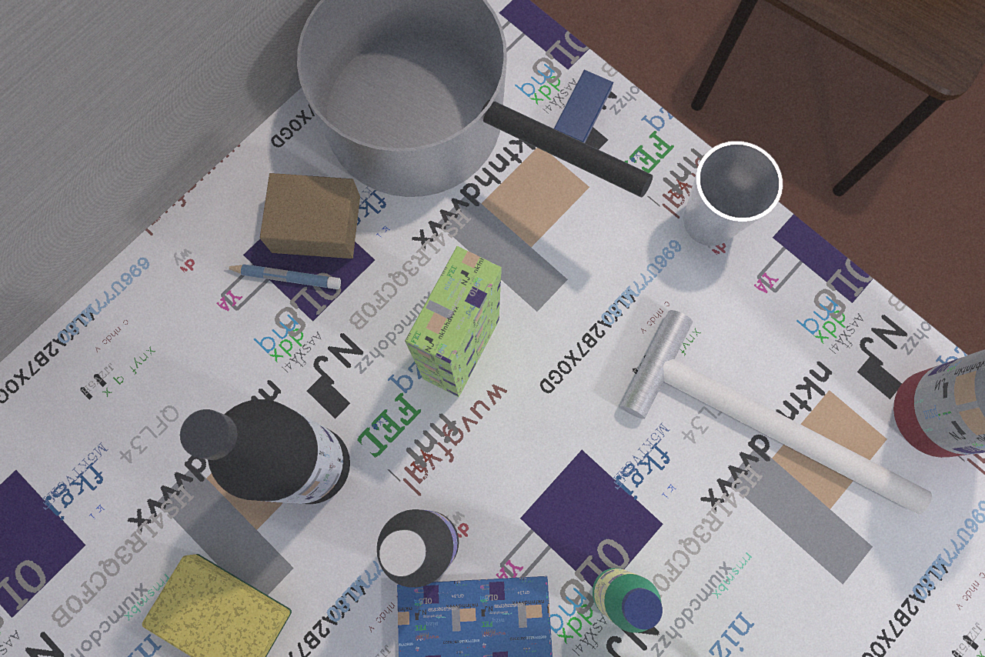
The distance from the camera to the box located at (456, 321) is 63 cm.
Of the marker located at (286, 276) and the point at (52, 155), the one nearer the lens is the point at (52, 155).
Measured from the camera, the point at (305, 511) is 77 cm away.
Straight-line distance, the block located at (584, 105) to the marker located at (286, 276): 36 cm.
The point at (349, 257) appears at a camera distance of 83 cm.
